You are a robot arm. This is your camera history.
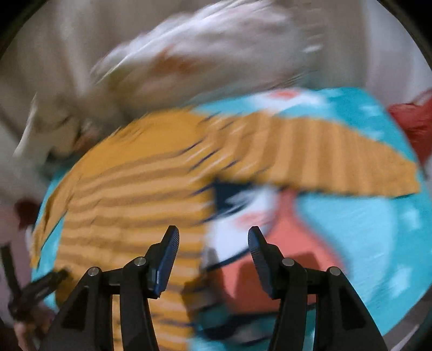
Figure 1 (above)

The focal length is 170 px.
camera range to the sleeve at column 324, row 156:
205 mm.
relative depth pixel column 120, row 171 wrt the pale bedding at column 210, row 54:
85 mm.
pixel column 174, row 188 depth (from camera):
249 mm.
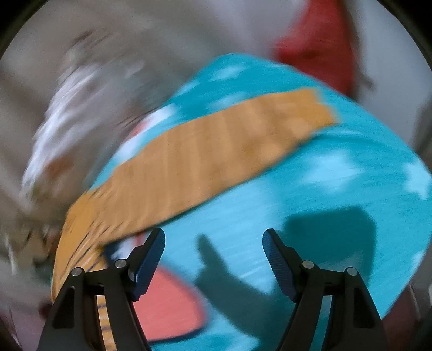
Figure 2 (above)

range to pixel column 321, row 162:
153 mm.
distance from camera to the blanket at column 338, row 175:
139 mm.
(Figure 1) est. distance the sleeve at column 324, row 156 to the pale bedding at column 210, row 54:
255 mm.
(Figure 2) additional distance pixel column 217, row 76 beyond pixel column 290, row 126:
120 mm.
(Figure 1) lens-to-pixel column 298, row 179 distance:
206 mm.
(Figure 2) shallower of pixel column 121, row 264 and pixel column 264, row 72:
Pixel column 121, row 264.
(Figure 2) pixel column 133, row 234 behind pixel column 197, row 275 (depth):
70 mm.
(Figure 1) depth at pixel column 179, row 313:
152 mm.
